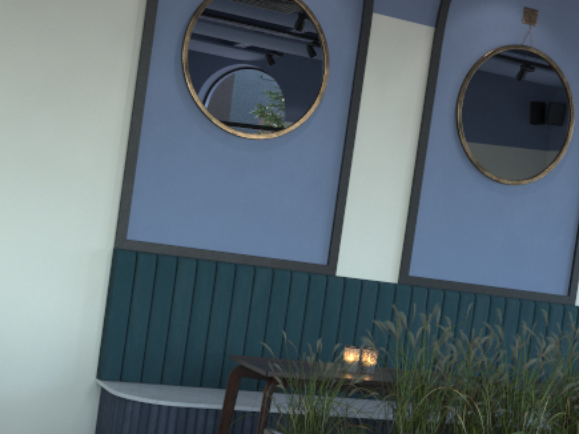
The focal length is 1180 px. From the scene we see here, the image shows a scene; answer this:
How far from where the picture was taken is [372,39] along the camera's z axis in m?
6.87

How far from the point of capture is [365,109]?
22.6ft

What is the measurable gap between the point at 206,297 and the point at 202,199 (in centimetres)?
54

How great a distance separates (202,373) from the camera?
650 cm

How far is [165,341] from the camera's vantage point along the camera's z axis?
6.41 metres

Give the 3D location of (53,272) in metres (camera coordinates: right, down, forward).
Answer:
(-1.22, 0.29, 6.25)

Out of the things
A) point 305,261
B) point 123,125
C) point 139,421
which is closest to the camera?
point 139,421

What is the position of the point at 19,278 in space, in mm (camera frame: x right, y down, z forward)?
(-1381, 322, 6183)

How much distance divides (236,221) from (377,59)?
1.27 metres

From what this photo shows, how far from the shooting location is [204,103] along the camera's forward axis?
6498mm

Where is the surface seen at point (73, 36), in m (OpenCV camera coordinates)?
(-1.10, -0.92, 6.23)

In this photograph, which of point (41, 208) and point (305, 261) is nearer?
point (41, 208)

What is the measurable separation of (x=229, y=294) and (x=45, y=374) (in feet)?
3.48

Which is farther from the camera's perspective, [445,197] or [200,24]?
[445,197]

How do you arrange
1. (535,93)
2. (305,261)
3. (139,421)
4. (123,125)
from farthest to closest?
(535,93) > (305,261) > (123,125) > (139,421)

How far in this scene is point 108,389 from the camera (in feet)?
20.0

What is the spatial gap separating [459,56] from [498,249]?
121 cm

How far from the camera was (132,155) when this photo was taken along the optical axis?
20.8 ft

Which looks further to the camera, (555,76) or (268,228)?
(555,76)

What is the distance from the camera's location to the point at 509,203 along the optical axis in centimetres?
728

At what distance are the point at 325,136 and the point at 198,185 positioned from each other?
80cm

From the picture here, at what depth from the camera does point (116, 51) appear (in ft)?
20.7

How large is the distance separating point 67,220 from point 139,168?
1.54 feet
